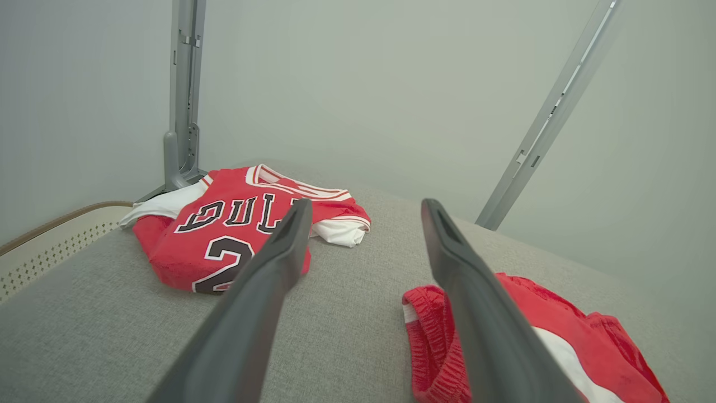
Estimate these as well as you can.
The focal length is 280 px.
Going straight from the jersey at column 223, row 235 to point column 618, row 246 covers 1.101m.
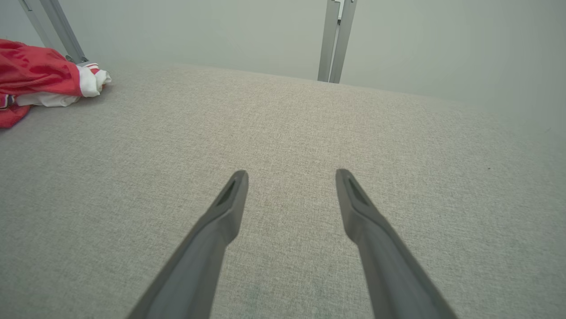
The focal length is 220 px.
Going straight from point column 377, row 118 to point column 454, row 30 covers 0.483m.
